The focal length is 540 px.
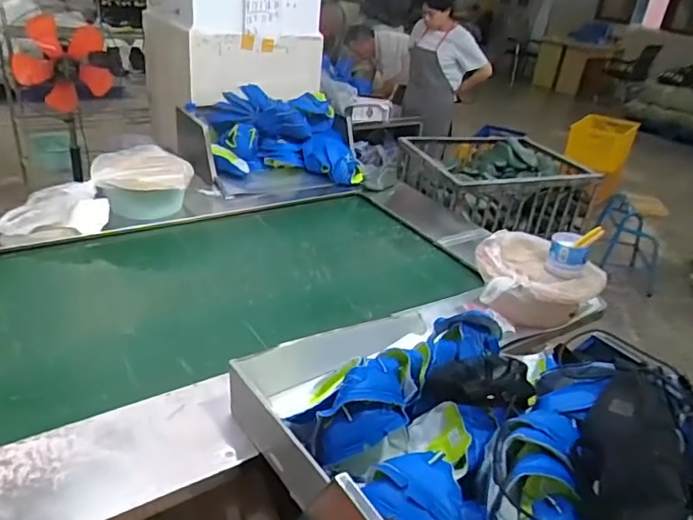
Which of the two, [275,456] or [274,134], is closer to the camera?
[275,456]

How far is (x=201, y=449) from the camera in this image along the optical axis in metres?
1.064

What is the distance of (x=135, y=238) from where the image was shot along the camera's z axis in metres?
1.838

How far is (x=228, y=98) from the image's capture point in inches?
96.25

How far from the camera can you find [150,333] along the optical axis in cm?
138.1

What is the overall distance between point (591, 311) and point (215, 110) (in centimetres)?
173.5

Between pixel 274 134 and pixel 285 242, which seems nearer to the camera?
pixel 285 242

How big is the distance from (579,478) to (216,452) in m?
0.658

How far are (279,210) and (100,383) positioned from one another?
3.274 ft

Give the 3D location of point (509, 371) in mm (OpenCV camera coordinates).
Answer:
(322, 220, 1065)

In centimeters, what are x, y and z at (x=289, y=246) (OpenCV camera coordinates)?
(-21.3, -5.2, 203.7)

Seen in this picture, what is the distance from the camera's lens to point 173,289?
1629 mm

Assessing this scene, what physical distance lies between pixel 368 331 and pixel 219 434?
0.423 meters

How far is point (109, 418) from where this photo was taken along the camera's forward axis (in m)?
1.090

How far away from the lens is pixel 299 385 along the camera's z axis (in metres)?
1.198

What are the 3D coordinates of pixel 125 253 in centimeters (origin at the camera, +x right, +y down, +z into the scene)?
(-70.7, -2.1, 172.7)

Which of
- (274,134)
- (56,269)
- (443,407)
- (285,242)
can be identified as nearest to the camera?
(443,407)

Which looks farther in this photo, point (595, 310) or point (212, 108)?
point (212, 108)

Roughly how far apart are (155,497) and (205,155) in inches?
64.59

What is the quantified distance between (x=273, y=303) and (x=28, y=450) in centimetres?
70.3

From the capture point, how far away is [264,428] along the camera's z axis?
1.022 m

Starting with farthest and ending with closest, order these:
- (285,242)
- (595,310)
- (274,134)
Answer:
(274,134), (285,242), (595,310)

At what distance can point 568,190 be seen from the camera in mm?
2604
